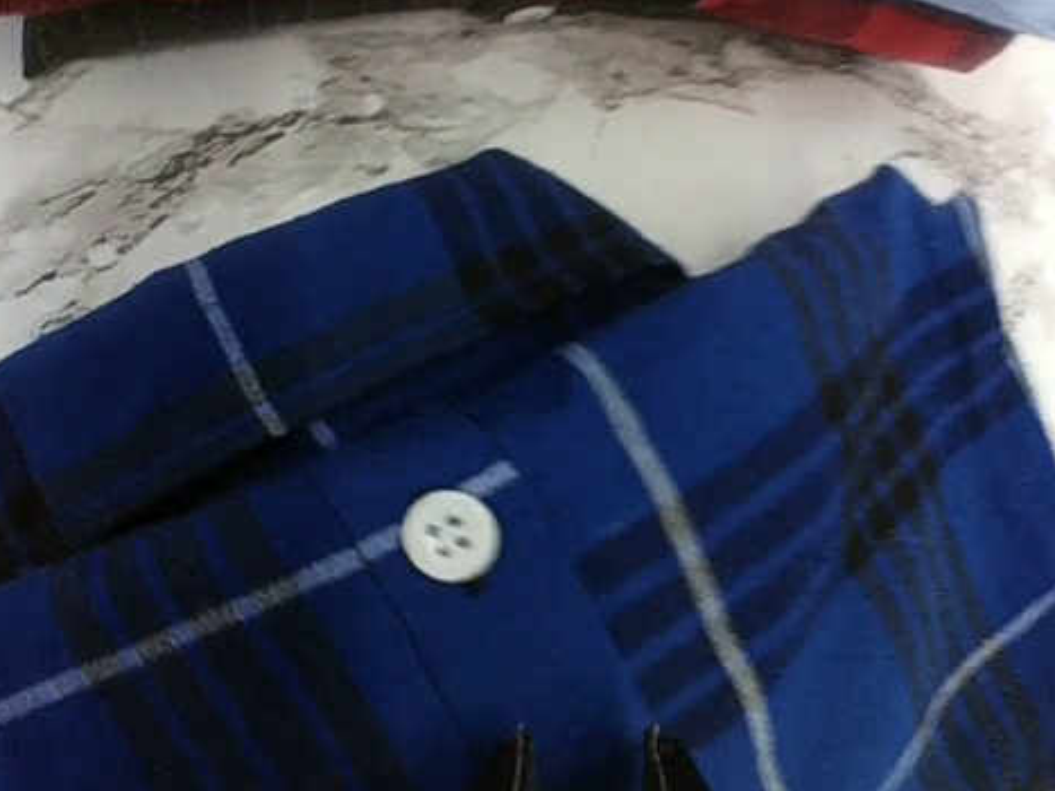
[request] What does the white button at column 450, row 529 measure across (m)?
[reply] 0.014 m
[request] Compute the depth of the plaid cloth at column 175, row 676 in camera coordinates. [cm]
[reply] 9.0 cm
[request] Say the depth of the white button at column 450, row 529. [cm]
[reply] 10.4 cm
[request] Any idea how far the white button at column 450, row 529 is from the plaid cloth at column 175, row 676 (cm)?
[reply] 4.5 cm
